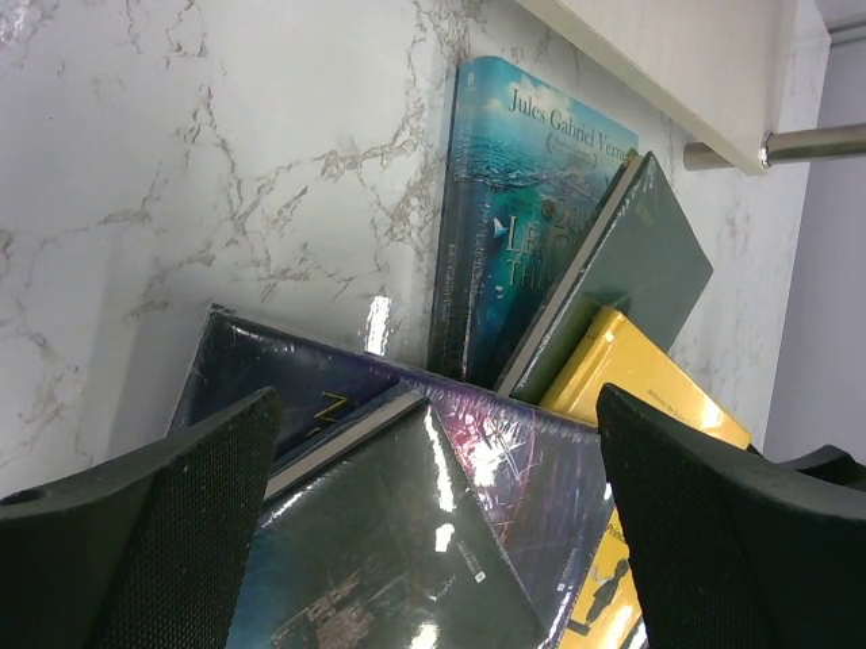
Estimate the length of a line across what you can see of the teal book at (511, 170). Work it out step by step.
Real span ≈ 14.6 cm
Opposite edges: (432, 313), (557, 90)
Apparent span = sqrt((557 - 432)^2 + (313 - 90)^2) = 256 px
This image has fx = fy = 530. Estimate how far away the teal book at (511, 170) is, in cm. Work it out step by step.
Distance = focal length * real span / apparent span = 530 * 14.6 / 256 = 30.2 cm
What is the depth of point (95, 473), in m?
0.087
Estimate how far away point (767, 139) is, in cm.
42.8
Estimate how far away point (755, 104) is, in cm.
40.6
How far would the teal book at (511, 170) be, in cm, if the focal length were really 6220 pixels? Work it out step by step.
Distance = focal length * real span / apparent span = 6220 * 14.6 / 256 = 354.7 cm
